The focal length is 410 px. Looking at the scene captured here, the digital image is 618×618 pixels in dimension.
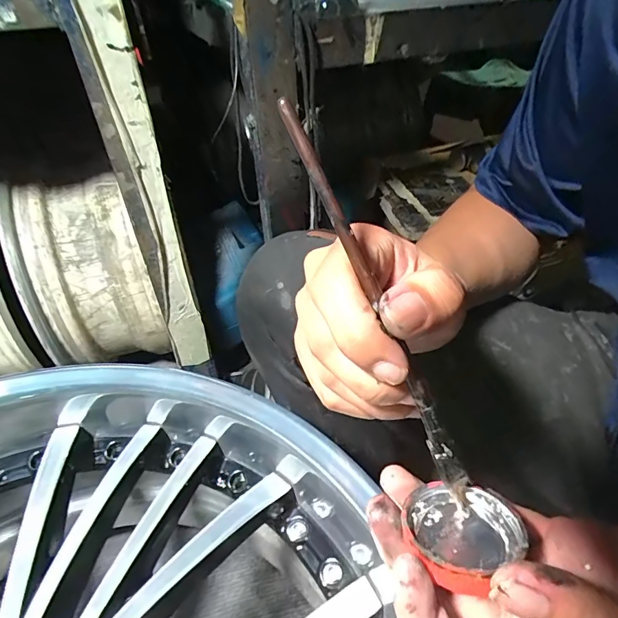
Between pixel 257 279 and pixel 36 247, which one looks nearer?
pixel 257 279

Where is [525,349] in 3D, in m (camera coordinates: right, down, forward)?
(0.178, 0.034, 0.340)

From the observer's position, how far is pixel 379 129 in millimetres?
1223

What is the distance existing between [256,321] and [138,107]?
22.5cm

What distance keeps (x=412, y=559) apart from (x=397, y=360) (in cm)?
6.9

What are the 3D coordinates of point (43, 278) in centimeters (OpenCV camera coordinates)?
(-33.8, -3.9, 52.7)

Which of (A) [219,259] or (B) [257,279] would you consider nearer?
(B) [257,279]

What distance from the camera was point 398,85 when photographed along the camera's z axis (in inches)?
46.61

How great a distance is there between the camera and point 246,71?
1.450 feet

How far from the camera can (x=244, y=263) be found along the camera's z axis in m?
0.756

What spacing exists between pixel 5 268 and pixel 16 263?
12 mm

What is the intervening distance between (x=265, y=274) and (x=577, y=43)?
261 mm

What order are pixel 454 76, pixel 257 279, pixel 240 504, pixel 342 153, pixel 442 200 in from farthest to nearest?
1. pixel 454 76
2. pixel 342 153
3. pixel 442 200
4. pixel 257 279
5. pixel 240 504

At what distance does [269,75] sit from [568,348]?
387 millimetres

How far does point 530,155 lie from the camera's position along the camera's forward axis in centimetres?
32.2

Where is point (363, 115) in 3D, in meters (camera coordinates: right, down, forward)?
(0.149, -0.527, 1.128)

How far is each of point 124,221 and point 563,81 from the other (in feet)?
1.649

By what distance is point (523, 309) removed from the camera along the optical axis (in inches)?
14.63

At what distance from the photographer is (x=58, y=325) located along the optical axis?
55.2cm

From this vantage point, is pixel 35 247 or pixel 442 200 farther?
pixel 442 200

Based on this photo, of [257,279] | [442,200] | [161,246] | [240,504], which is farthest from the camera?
[442,200]

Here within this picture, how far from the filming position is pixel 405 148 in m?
1.359

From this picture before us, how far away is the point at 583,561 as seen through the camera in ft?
0.553
